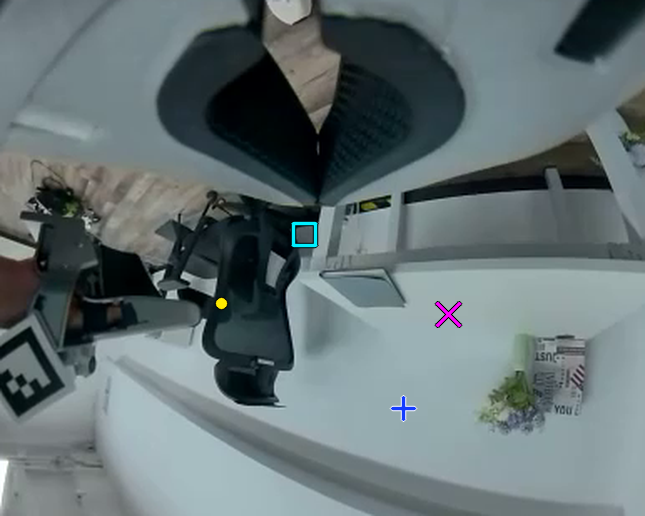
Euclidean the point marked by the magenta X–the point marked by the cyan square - 1.105 m
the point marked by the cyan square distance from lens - 1.635 m
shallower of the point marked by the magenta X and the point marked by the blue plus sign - the point marked by the magenta X
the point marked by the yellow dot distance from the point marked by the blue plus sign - 0.848 m
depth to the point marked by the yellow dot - 0.930 m
